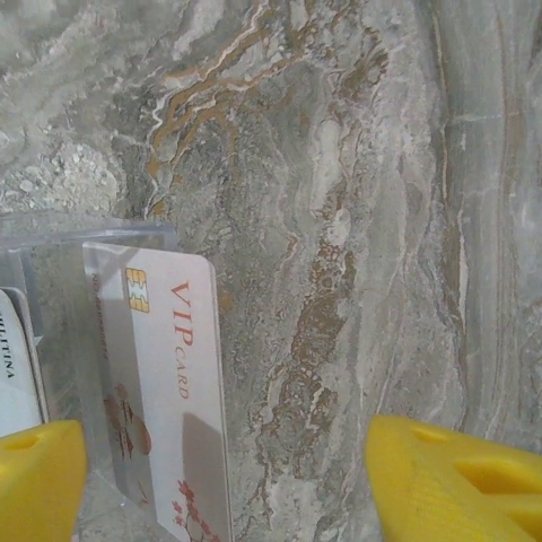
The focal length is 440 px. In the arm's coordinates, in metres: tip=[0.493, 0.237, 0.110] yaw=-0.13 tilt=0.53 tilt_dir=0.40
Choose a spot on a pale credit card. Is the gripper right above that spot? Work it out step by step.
Pale credit card: pixel (168, 385)
Going straight down, the gripper lands at: (218, 430)
Error right in the picture ≈ -0.005 m
Error up in the picture ≈ 0.004 m
Picture right, in the arm's axes = (cos(yaw), sin(yaw)) = (cos(-0.13), sin(-0.13)) = (0.992, -0.130)
Picture up, in the arm's axes = (-sin(yaw), cos(yaw)) = (0.130, 0.992)
Move = error right × picture right + error up × picture up = -0.005 × (0.992, -0.130) + 0.004 × (0.130, 0.992) = (-0.004, 0.005) m
Goal = tip + move = (0.493, 0.237) + (-0.004, 0.005) = (0.489, 0.242) m
Length of the move = √((-0.004)² + 0.005²) = 0.006 m
Lined up (within 0.02 m)? 0.006 < 0.02, so yes
